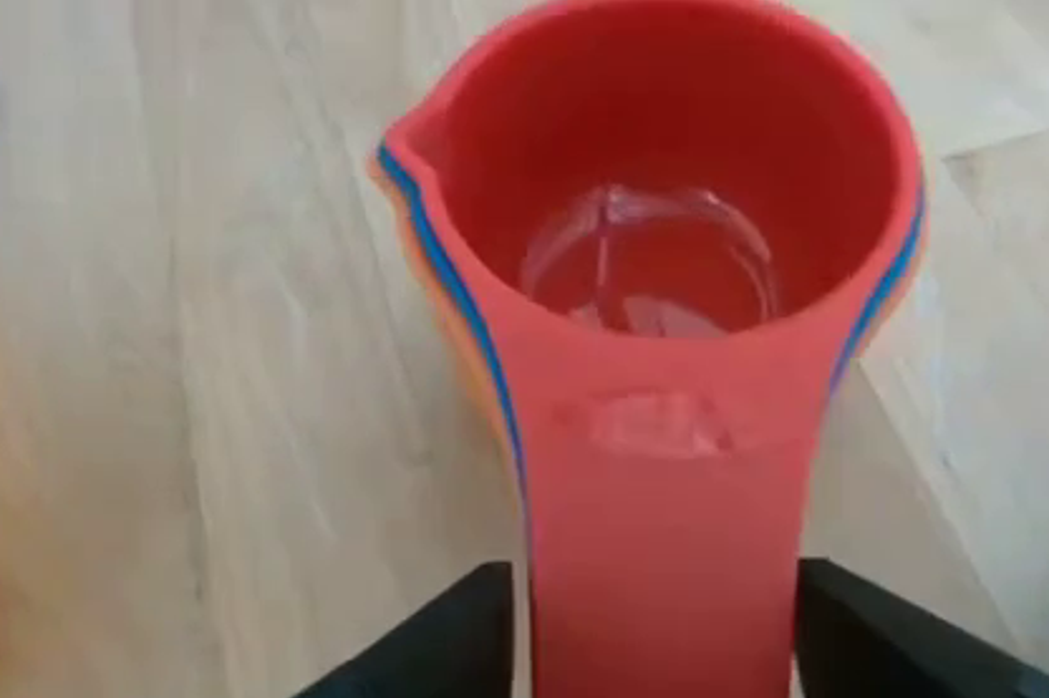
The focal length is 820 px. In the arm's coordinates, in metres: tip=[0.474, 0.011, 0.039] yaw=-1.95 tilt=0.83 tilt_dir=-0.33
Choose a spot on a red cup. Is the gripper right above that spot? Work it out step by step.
Red cup: at (654, 149)
Going straight down, the gripper lands at: (649, 592)
Gap right in the image ≈ 0.004 m
Gap up in the image ≈ 0.075 m
Image right, in the arm's axes = (cos(yaw), sin(yaw)) = (cos(-1.95), sin(-1.95)) = (-0.370, -0.929)
Image up, in the arm's axes = (-sin(yaw), cos(yaw)) = (0.929, -0.370)
Move = gap right × image right + gap up × image up = 0.004 × (-0.370, -0.929) + 0.075 × (0.929, -0.370) = (0.068, -0.031) m
Goal = tip + move = (0.474, 0.011) + (0.068, -0.031) = (0.542, -0.020) m
Length of the move = √(0.068² + (-0.031)²) = 0.075 m
Lined up (within 0.02 m)? 0.075 ≥ 0.02, so no
